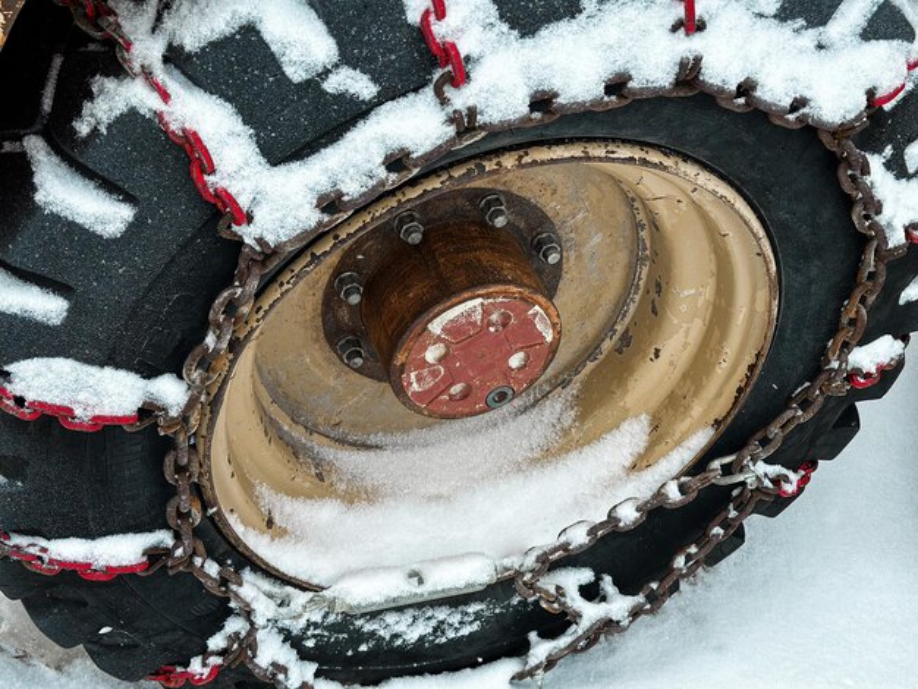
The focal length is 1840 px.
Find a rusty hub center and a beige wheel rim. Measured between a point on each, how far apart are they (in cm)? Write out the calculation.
Rusty hub center: pixel (449, 301), depth ≈ 182.6 cm
Beige wheel rim: pixel (607, 362), depth ≈ 215.6 cm
Gap across the image ≈ 19.5 cm
Depth gap = 215.6 − 182.6 = 33.0 cm
Total distance = √(gap across the image² + depth gap²) = √(19.5² + 33.0²) = 38.3 cm
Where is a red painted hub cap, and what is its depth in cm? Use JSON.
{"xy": [477, 355], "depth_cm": 188.3}
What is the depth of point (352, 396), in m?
2.08
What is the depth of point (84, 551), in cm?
179.7
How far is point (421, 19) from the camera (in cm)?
157.9
